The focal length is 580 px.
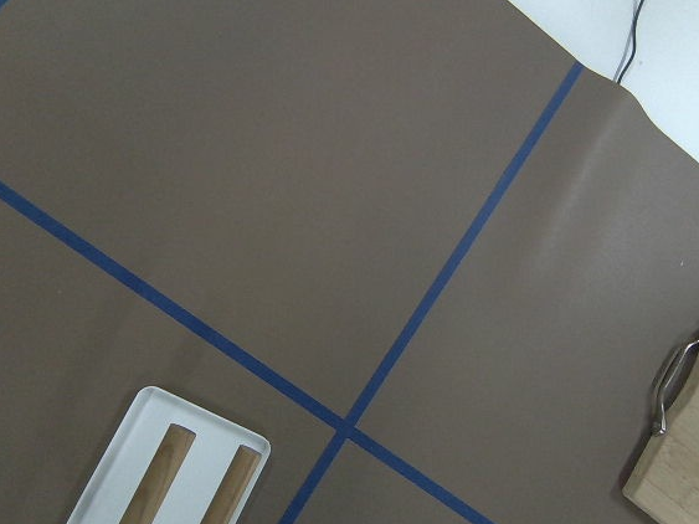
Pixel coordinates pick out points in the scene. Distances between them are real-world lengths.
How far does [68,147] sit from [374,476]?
0.34 metres

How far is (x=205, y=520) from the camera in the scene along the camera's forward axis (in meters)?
0.33

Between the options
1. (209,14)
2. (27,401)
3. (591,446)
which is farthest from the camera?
(591,446)

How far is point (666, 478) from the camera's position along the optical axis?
0.49 m

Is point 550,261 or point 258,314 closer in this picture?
point 258,314

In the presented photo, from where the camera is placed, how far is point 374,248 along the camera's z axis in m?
0.47

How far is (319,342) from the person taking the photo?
45.4 cm

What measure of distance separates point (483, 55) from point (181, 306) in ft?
1.12

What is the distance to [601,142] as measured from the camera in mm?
538

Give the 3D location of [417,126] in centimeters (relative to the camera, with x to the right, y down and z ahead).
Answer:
(5.9, -11.7, 49.7)

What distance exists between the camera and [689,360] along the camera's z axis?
52.9 centimetres

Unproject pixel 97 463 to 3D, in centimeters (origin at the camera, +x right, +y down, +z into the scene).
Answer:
(-17.8, 14.3, 40.7)

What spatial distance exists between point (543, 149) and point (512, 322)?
160mm

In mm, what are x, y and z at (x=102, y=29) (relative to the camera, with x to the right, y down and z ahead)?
(-189, -178, 445)

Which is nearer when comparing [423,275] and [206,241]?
[206,241]

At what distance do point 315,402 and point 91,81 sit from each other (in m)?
0.30

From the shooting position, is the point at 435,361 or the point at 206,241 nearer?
the point at 206,241

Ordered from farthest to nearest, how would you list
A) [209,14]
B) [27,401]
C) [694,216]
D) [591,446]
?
[694,216], [591,446], [209,14], [27,401]

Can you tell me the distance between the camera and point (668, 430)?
0.50m

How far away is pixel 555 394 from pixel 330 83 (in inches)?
12.86

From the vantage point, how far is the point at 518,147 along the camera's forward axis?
0.52m

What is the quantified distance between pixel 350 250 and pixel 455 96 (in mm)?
168

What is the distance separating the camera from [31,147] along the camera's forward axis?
422mm
